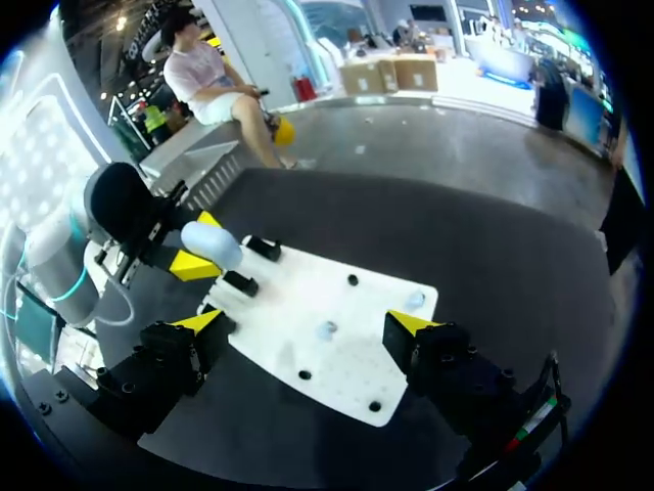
depth margin the spot at pixel (252, 136) over the spot at pixel (168, 377) (mm) = 960
3D dist the spot at pixel (306, 60) to the spot at pixel (404, 358) (mm) = 3695
straight-line distance the spot at pixel (402, 377) to the spot at pixel (252, 136) (mm) = 1145
depth to the spot at pixel (404, 358) (mm) = 81
the spot at pixel (327, 359) distance from the spot at pixel (168, 377) (mm) = 185
the spot at pixel (327, 359) camera distance (mm) = 201
